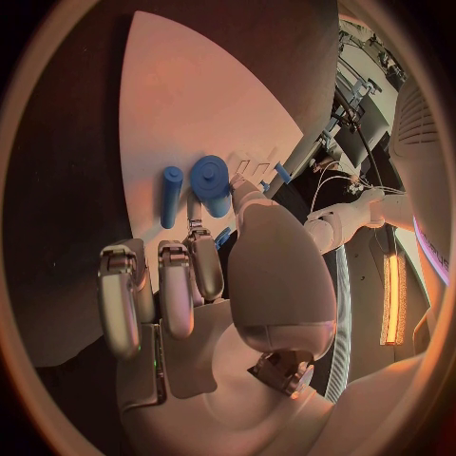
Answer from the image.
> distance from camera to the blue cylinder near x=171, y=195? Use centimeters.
approximately 9 cm
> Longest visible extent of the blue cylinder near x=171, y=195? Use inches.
approximately 2 in
